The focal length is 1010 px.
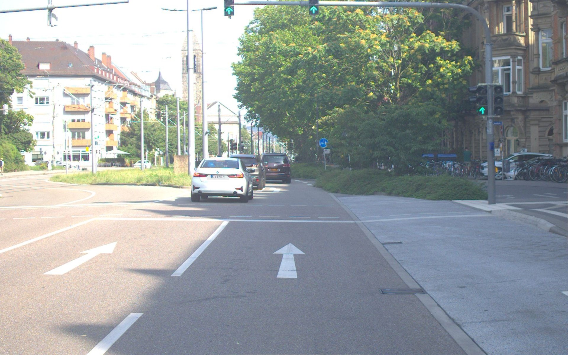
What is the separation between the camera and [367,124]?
149ft

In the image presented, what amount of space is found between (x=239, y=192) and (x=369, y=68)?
38.6 m

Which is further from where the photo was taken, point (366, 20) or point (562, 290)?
point (366, 20)

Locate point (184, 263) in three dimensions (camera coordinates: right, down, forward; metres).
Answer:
(-1.38, 1.25, 14.26)

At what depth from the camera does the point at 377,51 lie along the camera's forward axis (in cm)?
6564

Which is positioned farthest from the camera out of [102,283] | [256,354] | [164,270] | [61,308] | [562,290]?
[164,270]

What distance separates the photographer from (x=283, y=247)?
1652 cm

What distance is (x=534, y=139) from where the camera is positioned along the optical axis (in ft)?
211

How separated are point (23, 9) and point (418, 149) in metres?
16.6

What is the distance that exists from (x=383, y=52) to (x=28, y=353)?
193 feet

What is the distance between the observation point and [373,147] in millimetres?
40205

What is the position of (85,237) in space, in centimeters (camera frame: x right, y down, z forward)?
(-351, 113, 1812)

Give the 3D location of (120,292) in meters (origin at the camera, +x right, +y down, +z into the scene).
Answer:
(-1.80, 1.31, 11.29)

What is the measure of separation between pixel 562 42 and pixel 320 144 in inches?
862

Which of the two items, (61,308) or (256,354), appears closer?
(256,354)

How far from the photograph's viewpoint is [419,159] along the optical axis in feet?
122

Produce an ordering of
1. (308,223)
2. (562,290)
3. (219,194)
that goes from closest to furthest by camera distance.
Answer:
1. (562,290)
2. (308,223)
3. (219,194)

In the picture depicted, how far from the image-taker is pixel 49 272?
1295 cm

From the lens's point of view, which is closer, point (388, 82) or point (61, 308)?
point (61, 308)

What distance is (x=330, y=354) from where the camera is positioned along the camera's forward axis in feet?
25.9

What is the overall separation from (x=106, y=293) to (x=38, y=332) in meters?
2.49

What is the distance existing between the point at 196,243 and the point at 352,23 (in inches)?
2041

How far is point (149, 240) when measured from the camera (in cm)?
1774
